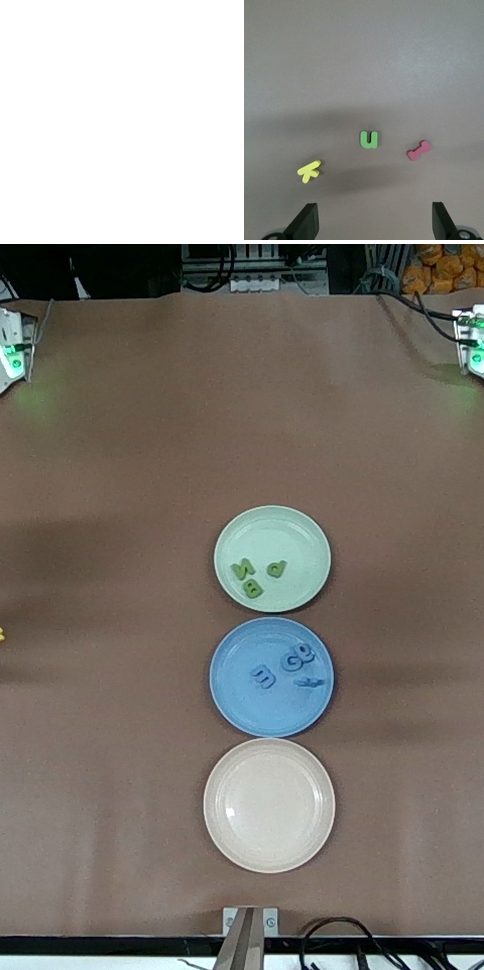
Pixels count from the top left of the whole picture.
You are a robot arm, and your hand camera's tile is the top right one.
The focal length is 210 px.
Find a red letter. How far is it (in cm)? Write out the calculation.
Pixel: (418, 150)
Edge pixels: (409, 157), (428, 143)
Apparent size = sqrt((428 - 409)**2 + (157 - 143)**2) = 24 px
Real size ~ 3.3 cm
Distance from the camera = focal length * real size / apparent size = 210 * 3.3 / 24 = 28.9 cm
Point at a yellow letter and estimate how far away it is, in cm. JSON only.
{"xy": [310, 170], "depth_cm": 29.1}
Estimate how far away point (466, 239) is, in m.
0.102
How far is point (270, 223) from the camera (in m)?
0.311
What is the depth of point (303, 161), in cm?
29.7
